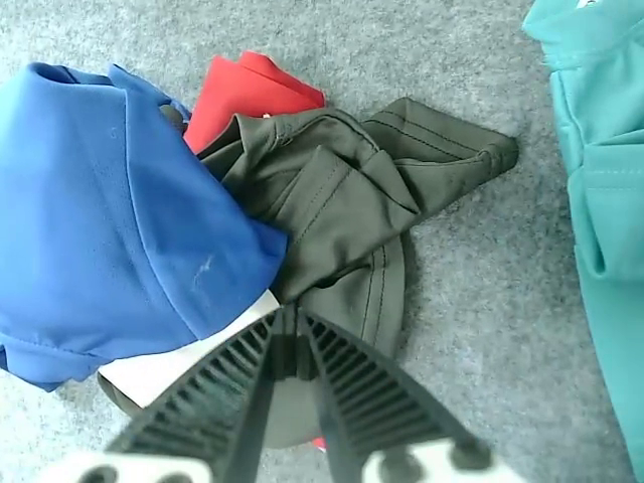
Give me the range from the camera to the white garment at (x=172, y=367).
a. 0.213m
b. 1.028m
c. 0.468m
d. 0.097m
a.
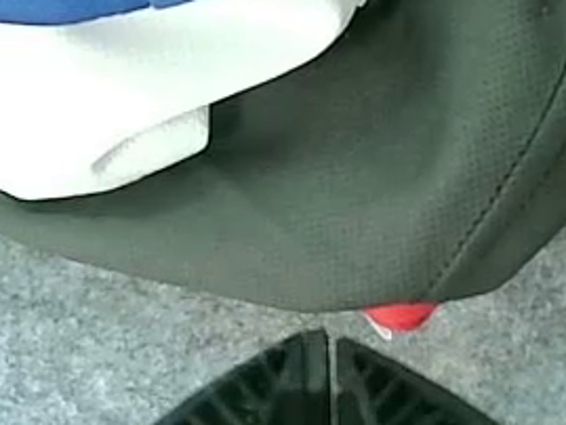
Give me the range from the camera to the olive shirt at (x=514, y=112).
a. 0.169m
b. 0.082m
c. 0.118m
a.
